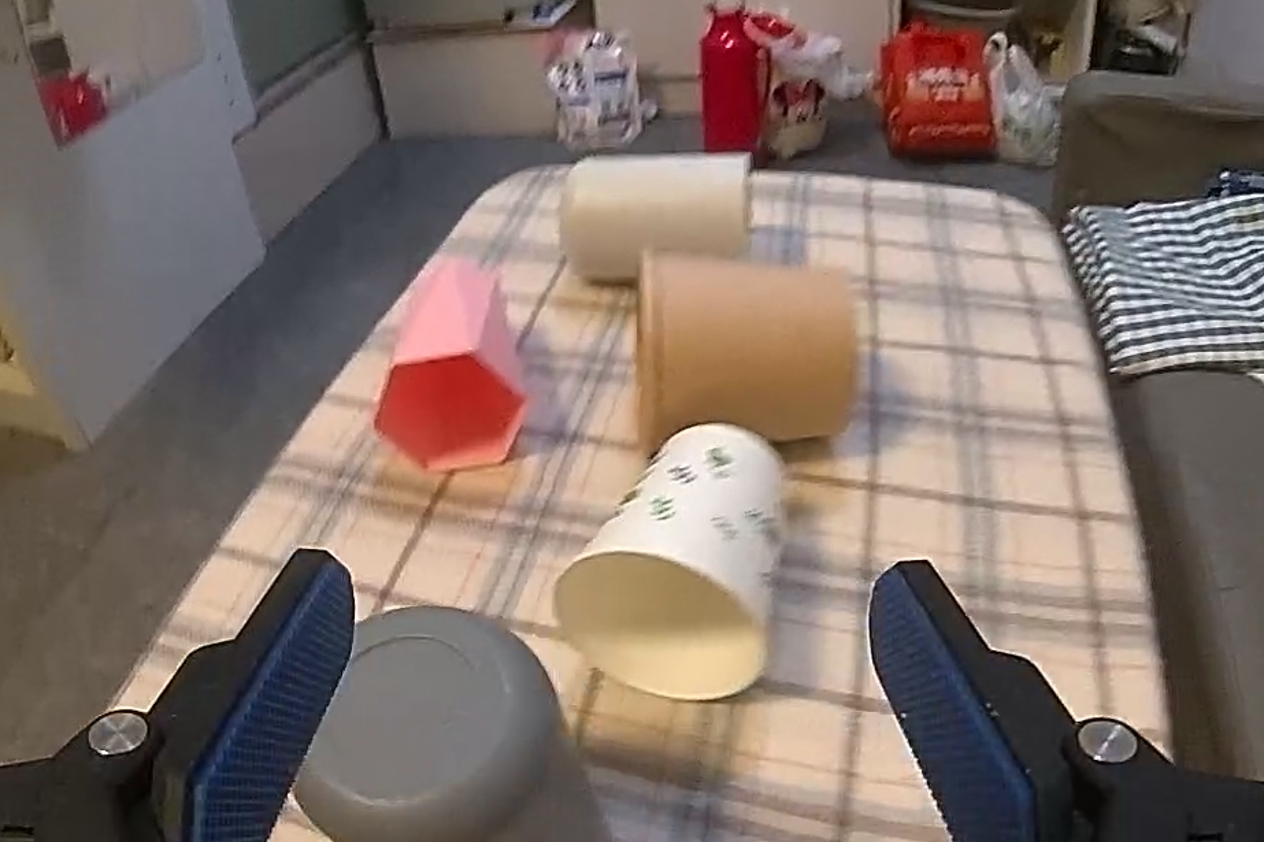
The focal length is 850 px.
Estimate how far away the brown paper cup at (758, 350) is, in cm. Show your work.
Actual size ≈ 8.9 cm
Edges: (637, 350), (856, 350)
Size in the image = 856 - 637 = 219 px
Depth = focal length × actual size / size in the image = 850 × 8.9 / 219 = 34.5 cm
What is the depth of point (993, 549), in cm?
31.5
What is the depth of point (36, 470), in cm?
117.9
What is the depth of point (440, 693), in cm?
17.9
